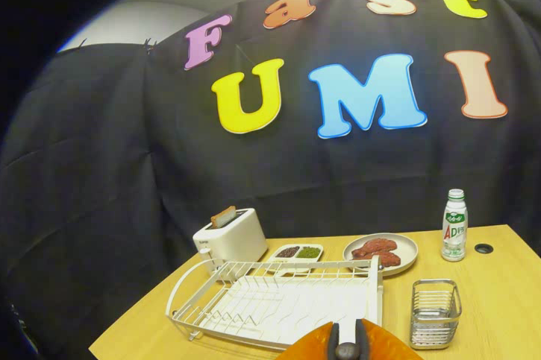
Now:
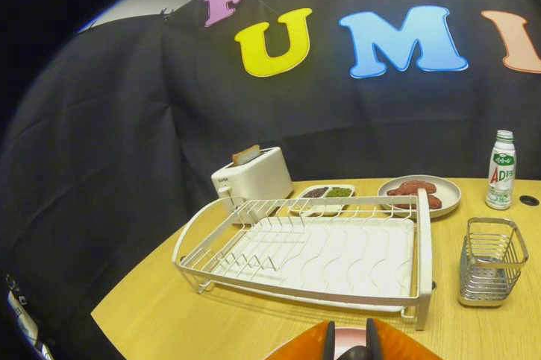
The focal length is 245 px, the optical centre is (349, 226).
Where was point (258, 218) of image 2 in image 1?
[237, 277]
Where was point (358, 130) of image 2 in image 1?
[325, 190]
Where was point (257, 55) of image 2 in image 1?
[233, 110]
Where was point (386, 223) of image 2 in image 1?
[350, 283]
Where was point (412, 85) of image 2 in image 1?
[374, 144]
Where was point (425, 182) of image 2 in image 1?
[387, 240]
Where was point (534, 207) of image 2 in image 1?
[487, 255]
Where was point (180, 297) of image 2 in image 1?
[174, 345]
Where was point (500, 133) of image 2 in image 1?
[451, 193]
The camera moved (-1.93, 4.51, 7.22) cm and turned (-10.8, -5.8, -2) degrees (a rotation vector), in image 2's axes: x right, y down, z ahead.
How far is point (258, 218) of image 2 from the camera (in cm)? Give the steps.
Match in image 1: (237, 277)
Lens distortion: too large to triangulate
Depth by eye ≈ 54.1 cm
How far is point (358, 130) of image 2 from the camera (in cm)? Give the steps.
Match in image 1: (325, 190)
Lens distortion: too large to triangulate
Depth by eye ≈ 66.1 cm
